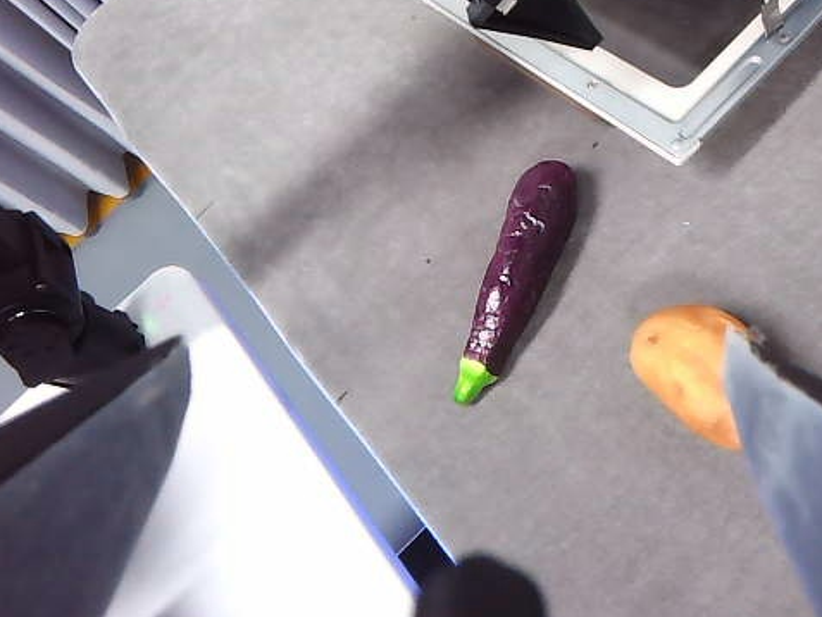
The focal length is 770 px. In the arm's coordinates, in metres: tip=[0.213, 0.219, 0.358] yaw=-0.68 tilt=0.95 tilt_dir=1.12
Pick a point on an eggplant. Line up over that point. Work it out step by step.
Eggplant: at (523, 245)
Going straight down, the gripper lands at: (653, 576)
Error right in the image: about -0.057 m
Error up in the image: about 0.187 m
Image right, in the arm's axes = (cos(yaw), sin(yaw)) = (cos(-0.68), sin(-0.68)) = (0.778, -0.629)
Image up, in the arm's axes = (-sin(yaw), cos(yaw)) = (0.629, 0.778)
Move = error right * image right + error up * image up = -0.057 * (0.778, -0.629) + 0.187 * (0.629, 0.778) = (0.073, 0.181) m
New position = tip + move = (0.213, 0.219) + (0.073, 0.181) = (0.286, 0.400) m
Distance to move = sqrt(0.073^2 + 0.181^2) = 0.195 m
Already lined up (within 0.02 m)? 0.195 >= 0.02, so no
